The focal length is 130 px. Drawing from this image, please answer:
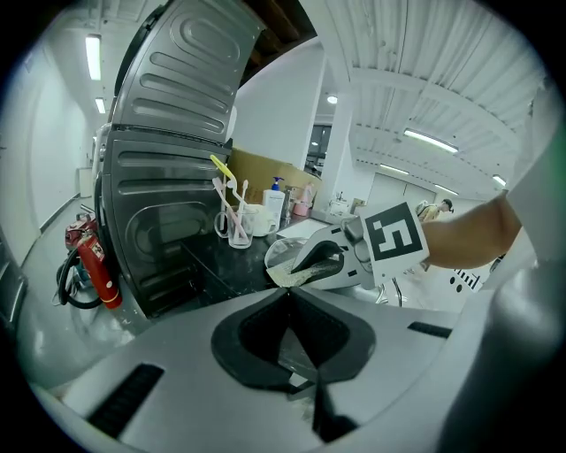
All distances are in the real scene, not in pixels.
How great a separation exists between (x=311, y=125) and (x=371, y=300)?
1.49m

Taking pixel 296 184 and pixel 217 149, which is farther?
pixel 296 184

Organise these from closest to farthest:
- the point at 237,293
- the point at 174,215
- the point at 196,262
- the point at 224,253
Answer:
the point at 237,293, the point at 196,262, the point at 224,253, the point at 174,215

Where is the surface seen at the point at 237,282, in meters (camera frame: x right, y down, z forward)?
(-0.088, 0.110, 0.231)

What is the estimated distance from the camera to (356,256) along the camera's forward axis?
0.533ft

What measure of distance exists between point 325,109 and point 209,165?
4336mm

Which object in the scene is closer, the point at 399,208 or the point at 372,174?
the point at 399,208

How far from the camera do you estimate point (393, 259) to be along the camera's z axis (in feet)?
0.37

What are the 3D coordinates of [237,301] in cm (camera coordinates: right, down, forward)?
(-3.2, 5.2, 8.0)

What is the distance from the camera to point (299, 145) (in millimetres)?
1200

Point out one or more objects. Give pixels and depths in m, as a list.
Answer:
- lid (281, 251): 0.366 m

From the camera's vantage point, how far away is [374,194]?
502.5 cm

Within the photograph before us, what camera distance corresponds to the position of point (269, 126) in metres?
1.28

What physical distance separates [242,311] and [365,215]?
0.520 ft

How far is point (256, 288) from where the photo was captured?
0.23 meters

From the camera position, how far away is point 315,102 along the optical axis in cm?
104.6

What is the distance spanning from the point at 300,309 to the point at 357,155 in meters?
5.87

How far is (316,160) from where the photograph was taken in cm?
471.2
